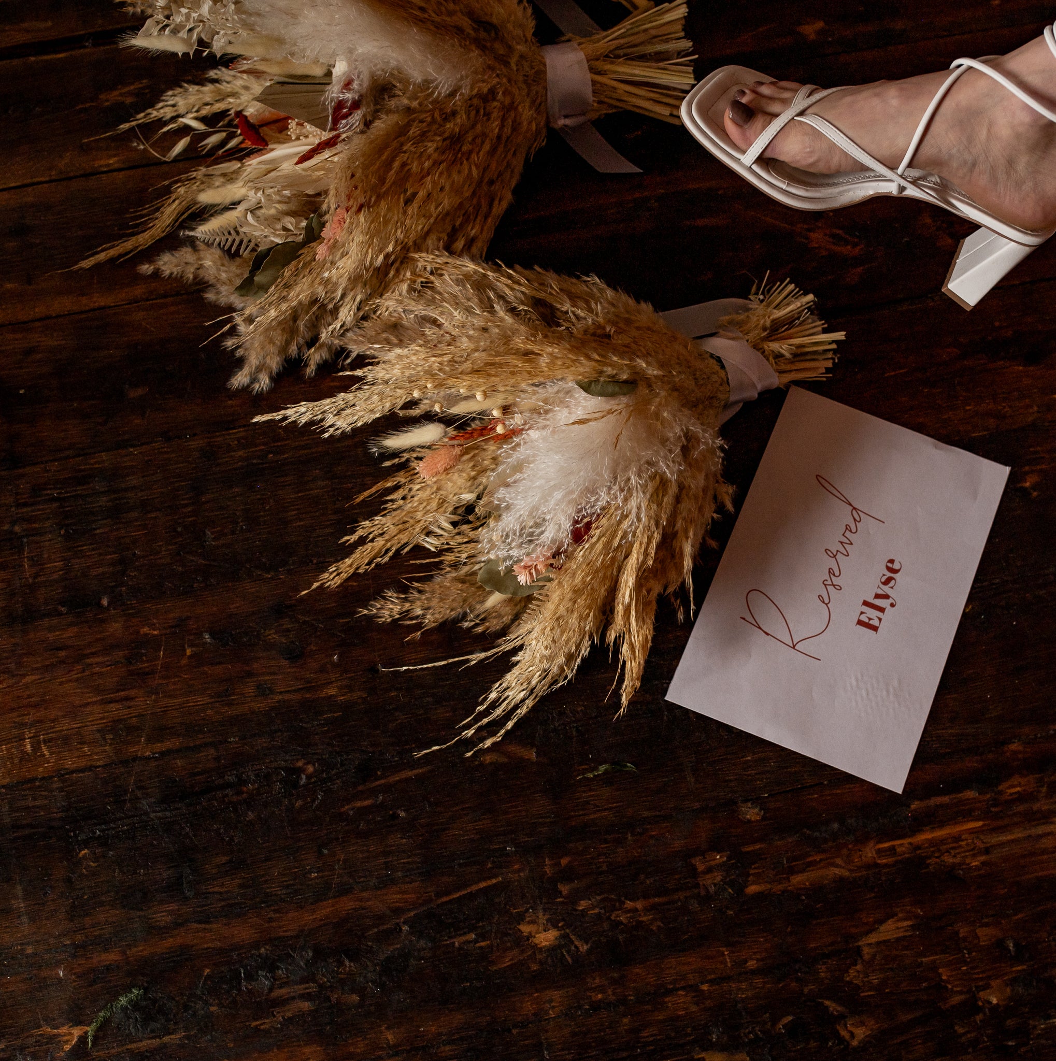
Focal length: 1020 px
* **camera depth of the paper sign located at (840,588):** 647 mm.
* **camera depth of the ribbon tie on bouquet located at (726,348):** 632 mm.
* **camera depth of pixel (61,163):** 669 mm.
* **camera depth of the white pampas grass plume located at (581,465):** 567 mm.
* **camera depth of pixel (125,490):** 654 mm.
* **camera depth of pixel (676,356):** 599 mm.
